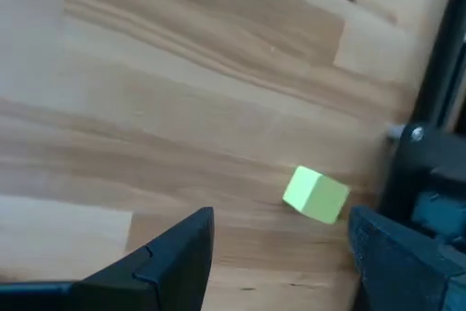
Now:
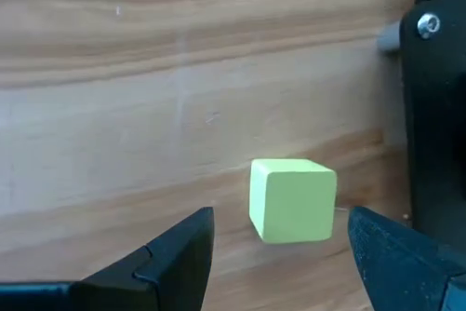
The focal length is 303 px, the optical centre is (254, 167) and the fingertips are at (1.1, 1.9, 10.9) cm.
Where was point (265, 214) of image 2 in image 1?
[308, 198]
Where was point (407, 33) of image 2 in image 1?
[405, 133]
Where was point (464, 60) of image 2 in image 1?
[425, 159]
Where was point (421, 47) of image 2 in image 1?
[409, 144]
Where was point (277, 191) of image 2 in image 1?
[319, 187]
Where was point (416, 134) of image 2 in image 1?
[390, 187]
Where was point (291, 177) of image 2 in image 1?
[328, 183]
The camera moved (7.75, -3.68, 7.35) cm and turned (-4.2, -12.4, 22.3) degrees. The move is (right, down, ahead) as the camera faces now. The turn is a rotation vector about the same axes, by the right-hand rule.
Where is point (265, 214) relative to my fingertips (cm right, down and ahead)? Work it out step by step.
In image 1: (308, 198)
Lens distortion: small
Without the rotation = (308, 198) rotated by (4.2, 12.4, -22.3) degrees = (382, 140)
Shift in x = 382 − 265 = 117 px
Pixels from centre = 382 − 254 = 128 px
Depth = (focal length × move right − pixels from centre × move ahead) ÷ shift = (303 × 7.75 − 128 × 7.35) ÷ 117 = (2348.25 − 940.8) ÷ 117 = 1407.45 ÷ 117 = 12.0 cm
Right of the camera = (x − centre x) × depth ÷ focal length = (265 − 254) × 12.0 ÷ 303 = 0.4 cm
Down from the camera = (y − centre y) × depth ÷ focal length = (214 − 167) × 12.0 ÷ 303 = 1.9 cm
Offset = (right, down, depth) − fingertips = (0.4, 1.9, 12.0) − (1.1, 1.9, 10.9) = (-0.7, 0.0, 1.1) cm
Is that point where the fingertips would close? maybe
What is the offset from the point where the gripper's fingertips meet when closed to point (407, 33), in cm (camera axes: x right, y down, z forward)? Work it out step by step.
In image 1: (405, 133)
Lens distortion: small
Without the rotation = (405, 133) rotated by (4.2, 12.4, -22.3) degrees = (466, 26)
Shift in x = 466 − 407 = 59 px
Pixels from centre = 466 − 254 = 212 px
Depth = (focal length × move right − pixels from centre × move ahead) ÷ shift = (303 × 7.75 − 212 × 7.35) ÷ 59 = (2348.25 − 1558.2) ÷ 59 = 790.05 ÷ 59 = 13.4 cm
Right of the camera ≈ 6.9 cm
Down from the camera ≈ -6.0 cm
Offset = (right, down, depth) − fingertips = (6.9, -6.0, 13.4) − (1.1, 1.9, 10.9) = (5.8, -7.9, 2.5) cm
Is that point where the fingertips would close? no
